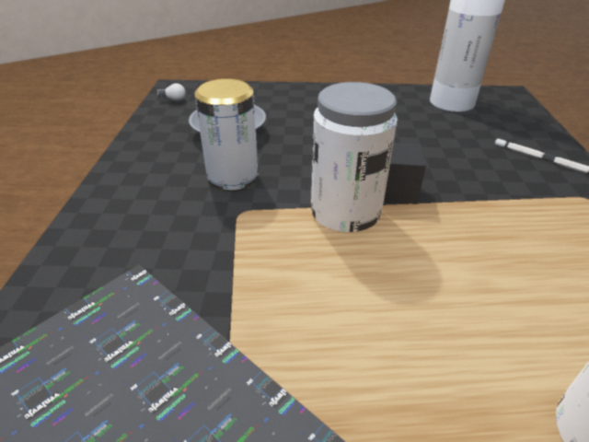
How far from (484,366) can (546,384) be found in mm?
46

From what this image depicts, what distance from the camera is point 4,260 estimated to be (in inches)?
52.46

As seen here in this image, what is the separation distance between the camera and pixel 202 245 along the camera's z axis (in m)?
0.47

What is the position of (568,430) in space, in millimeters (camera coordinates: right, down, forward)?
(187, 143, 294)

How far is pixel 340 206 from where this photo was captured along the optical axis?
1.482 ft

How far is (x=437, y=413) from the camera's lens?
320 millimetres

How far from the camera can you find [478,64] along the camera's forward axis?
26.81 inches

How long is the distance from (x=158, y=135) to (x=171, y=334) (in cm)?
40.4

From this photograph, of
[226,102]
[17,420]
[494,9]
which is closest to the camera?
[17,420]

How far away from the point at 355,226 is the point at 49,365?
0.31m

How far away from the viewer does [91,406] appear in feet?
0.95

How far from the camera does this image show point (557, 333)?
37.6 centimetres

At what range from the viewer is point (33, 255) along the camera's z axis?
0.45m

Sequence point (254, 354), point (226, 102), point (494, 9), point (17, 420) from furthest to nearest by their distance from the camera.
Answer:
point (494, 9) > point (226, 102) > point (254, 354) > point (17, 420)

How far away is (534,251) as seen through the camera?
45.7 cm

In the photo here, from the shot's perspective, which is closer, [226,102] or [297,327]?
[297,327]

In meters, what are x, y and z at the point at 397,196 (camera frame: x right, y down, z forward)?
(0.123, -0.029, 0.517)

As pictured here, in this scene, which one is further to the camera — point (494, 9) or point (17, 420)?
point (494, 9)

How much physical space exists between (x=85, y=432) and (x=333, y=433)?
0.16 m

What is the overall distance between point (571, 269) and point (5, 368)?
1.675ft

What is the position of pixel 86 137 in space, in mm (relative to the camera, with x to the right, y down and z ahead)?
(-939, -377, 1945)

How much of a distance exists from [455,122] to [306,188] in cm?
30.7

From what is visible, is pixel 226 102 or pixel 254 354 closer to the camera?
pixel 254 354
